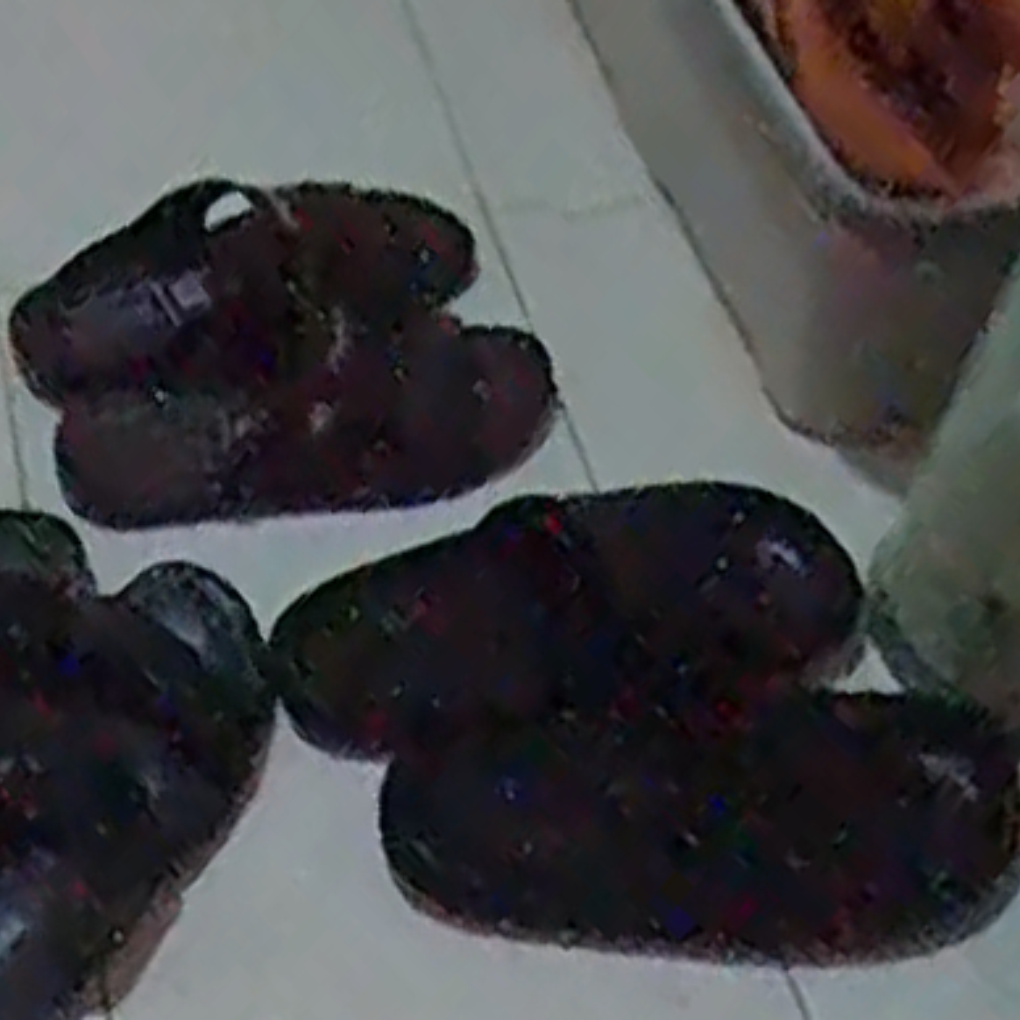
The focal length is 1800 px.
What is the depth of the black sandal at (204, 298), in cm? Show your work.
Opposite edges: (16, 366), (452, 212)
True size ≈ 26.8 cm
Size in the image = √((452 - 16)² + (366 - 212)²) = 462 px
Depth = focal length · true size / size in the image = 1800 · 26.8 / 462 = 104.4 cm
